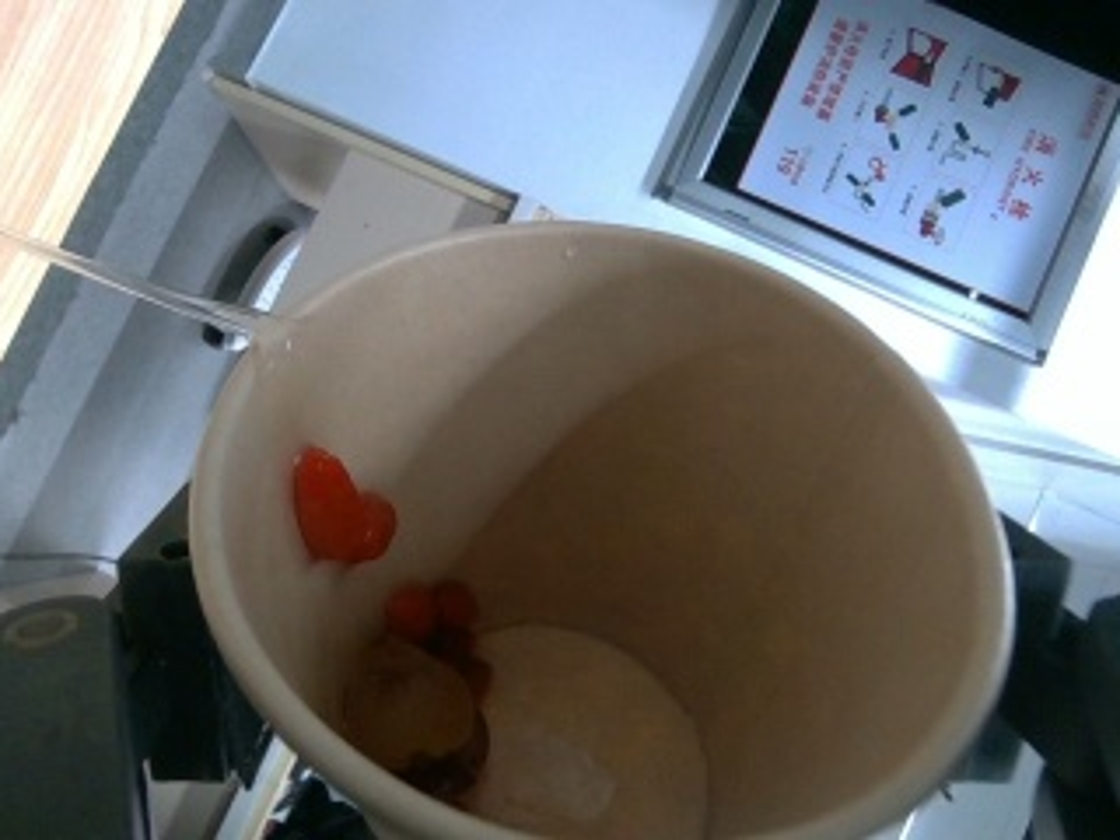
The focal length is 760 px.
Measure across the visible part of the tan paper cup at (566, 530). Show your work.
Real span ≈ 7.4 cm
Endpoints: (194, 534), (995, 527)
Apparent span = √((995 − 194)² + (534 − 527)²) = 801 px
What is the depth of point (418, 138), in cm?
149.8
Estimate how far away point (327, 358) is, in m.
0.089
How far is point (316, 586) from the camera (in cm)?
9.5
